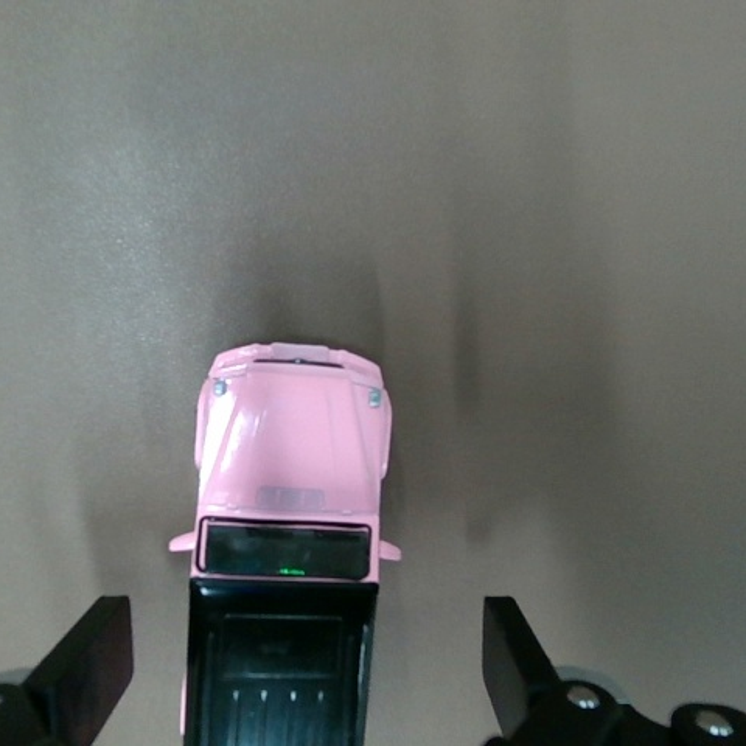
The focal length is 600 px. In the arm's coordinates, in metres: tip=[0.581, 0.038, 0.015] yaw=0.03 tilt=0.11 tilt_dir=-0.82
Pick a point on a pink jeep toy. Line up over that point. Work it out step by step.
Pink jeep toy: pixel (288, 550)
Going straight down, the gripper lands at: (308, 607)
Gap right in the image ≈ -0.004 m
Gap up in the image ≈ 0.026 m
Image right, in the arm's axes = (cos(yaw), sin(yaw)) = (cos(0.03), sin(0.03)) = (1.000, 0.030)
Image up, in the arm's axes = (-sin(yaw), cos(yaw)) = (-0.030, 1.000)
Move = gap right × image right + gap up × image up = -0.004 × (1.000, 0.030) + 0.026 × (-0.030, 1.000) = (-0.005, 0.026) m
Target = tip + move = (0.581, 0.038) + (-0.005, 0.026) = (0.576, 0.064) m
Distance to move = √((-0.005)² + 0.026²) = 0.026 m
Already lined up (within 0.02 m)? 0.026 ≥ 0.02, so no
